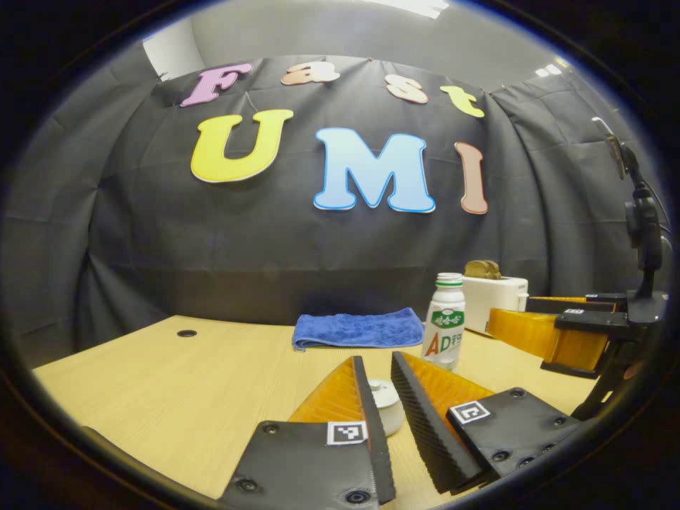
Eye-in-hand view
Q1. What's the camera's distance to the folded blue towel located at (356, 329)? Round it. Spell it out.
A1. Fifty-five centimetres

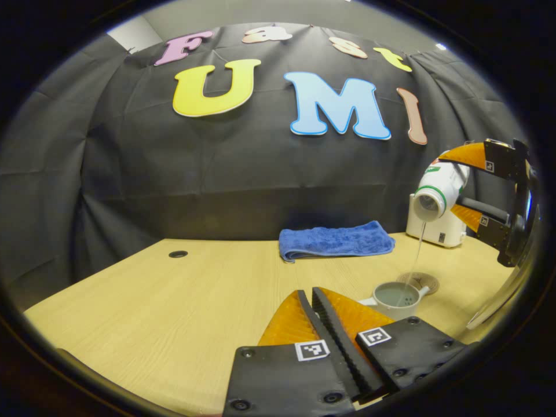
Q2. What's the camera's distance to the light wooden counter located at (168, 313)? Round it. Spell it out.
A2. Twenty centimetres

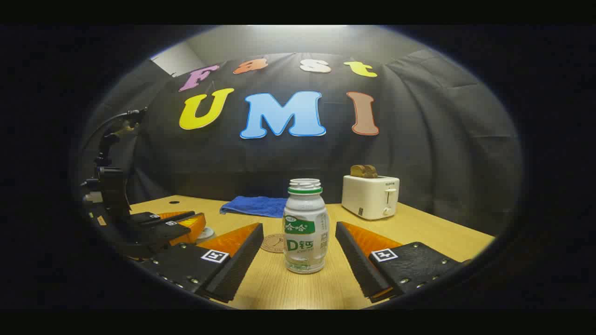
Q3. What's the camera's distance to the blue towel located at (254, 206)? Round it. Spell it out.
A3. Fifty-one centimetres

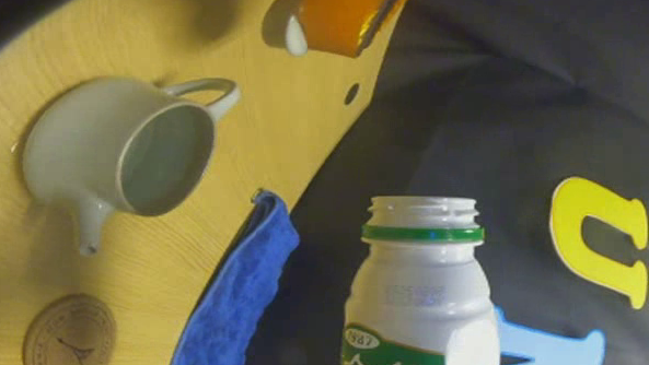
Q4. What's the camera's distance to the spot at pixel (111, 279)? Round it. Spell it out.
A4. Twenty-two centimetres

